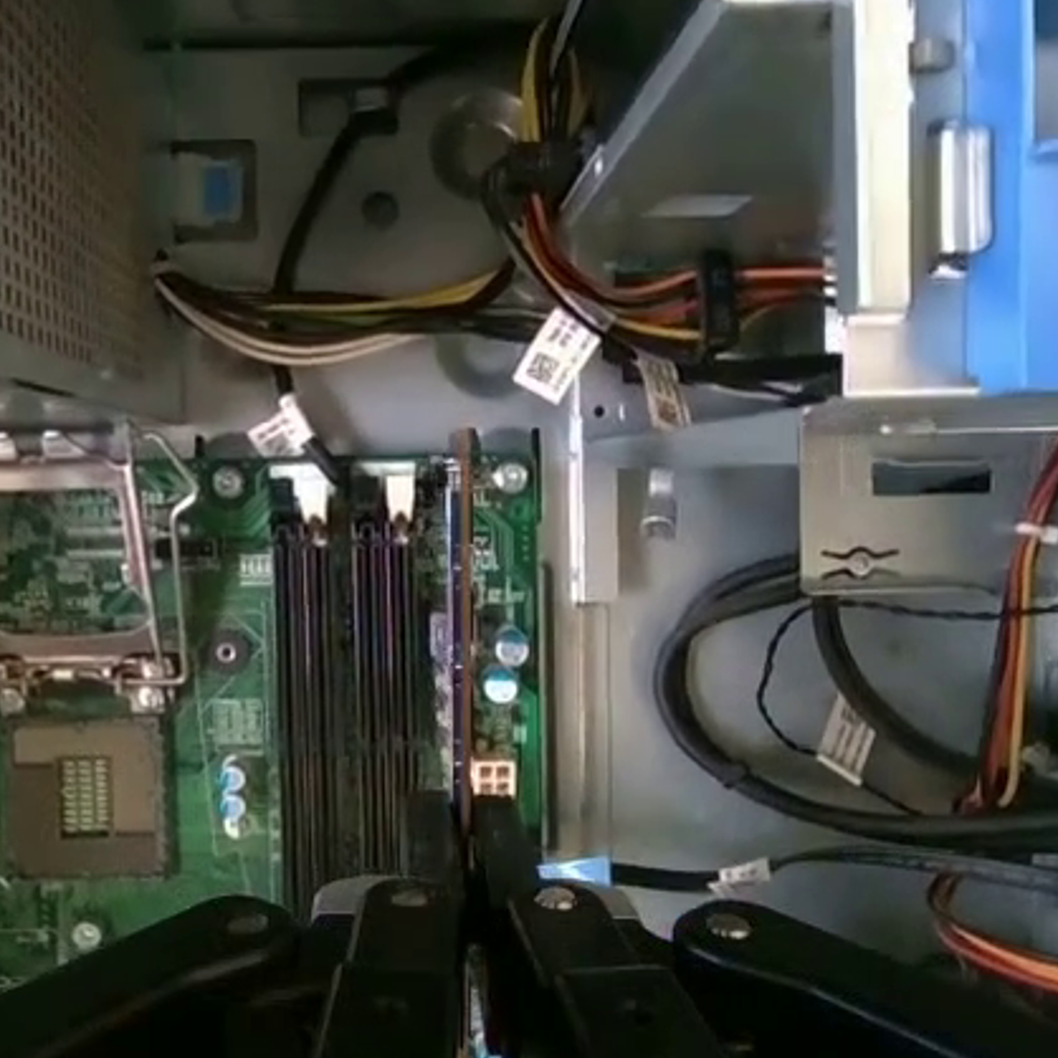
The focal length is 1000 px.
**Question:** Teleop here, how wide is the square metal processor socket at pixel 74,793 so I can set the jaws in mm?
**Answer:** That'd be about 41 millimetres.

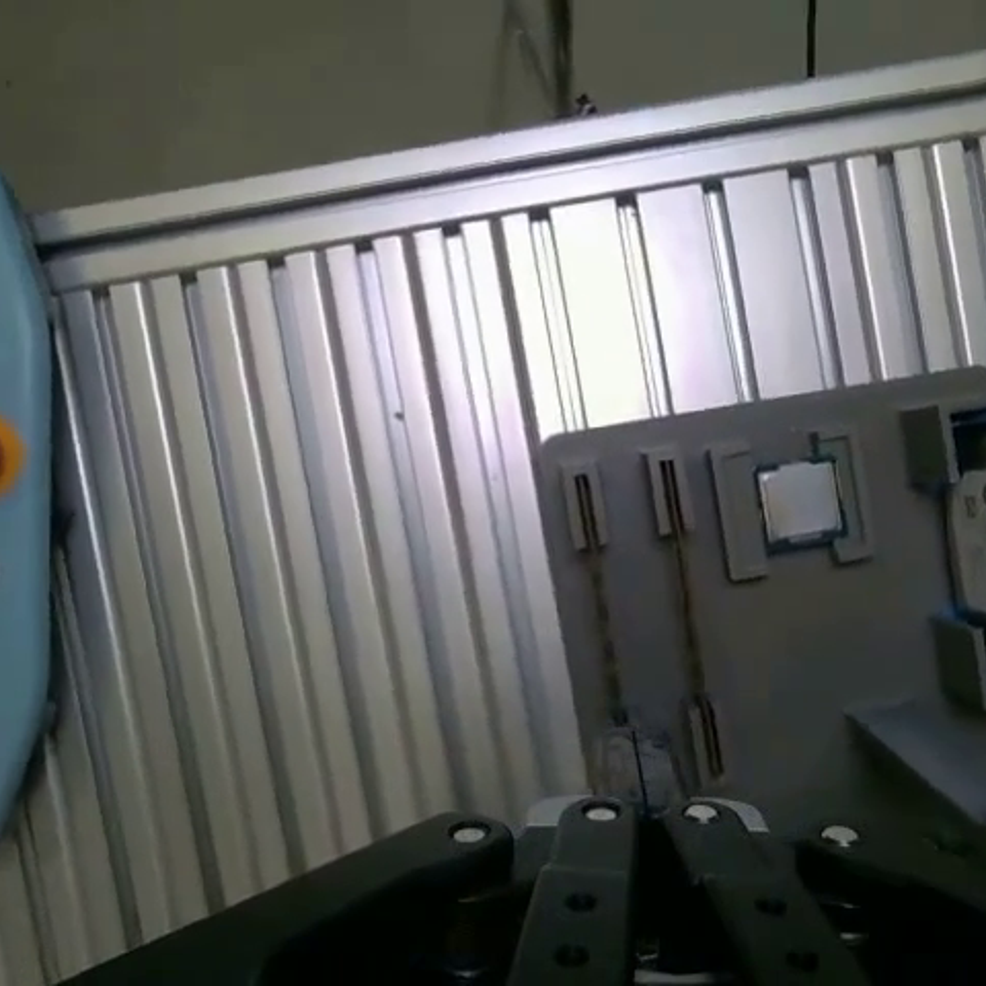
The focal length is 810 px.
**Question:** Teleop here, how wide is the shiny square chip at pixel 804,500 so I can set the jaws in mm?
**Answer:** That'd be about 33 millimetres.

